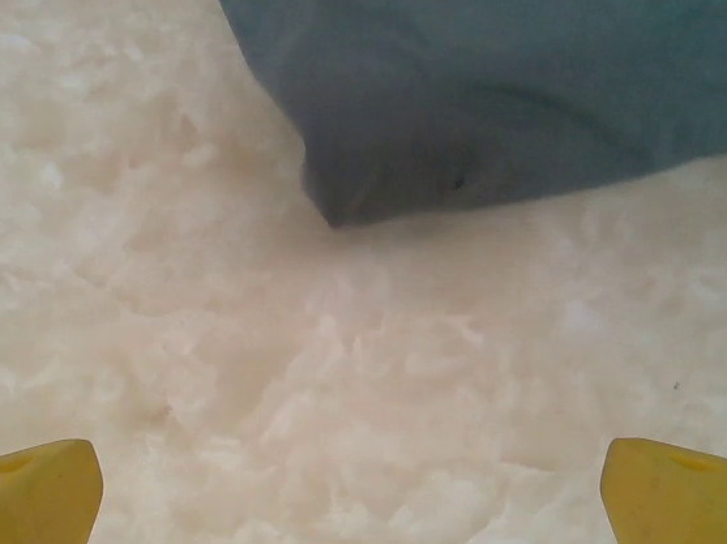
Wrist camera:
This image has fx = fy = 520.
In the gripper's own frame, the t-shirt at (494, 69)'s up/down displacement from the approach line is 5.5 centimeters up.
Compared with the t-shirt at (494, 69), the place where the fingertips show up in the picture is lower.
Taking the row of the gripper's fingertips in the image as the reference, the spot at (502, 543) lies below it.
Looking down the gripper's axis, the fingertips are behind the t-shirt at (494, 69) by 16.1 centimeters.
